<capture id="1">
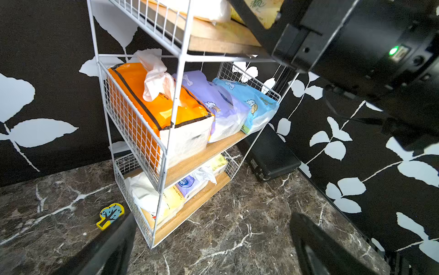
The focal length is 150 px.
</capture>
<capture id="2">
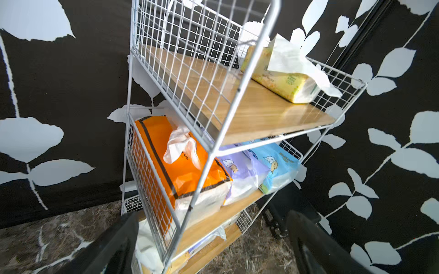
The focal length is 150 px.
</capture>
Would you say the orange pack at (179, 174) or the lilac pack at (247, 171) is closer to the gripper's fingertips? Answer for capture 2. orange pack
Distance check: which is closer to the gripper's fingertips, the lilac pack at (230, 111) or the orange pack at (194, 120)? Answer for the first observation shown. orange pack
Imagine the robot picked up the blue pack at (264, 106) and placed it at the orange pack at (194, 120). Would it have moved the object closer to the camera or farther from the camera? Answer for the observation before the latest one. closer
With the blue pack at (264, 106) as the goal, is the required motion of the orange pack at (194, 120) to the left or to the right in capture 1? right
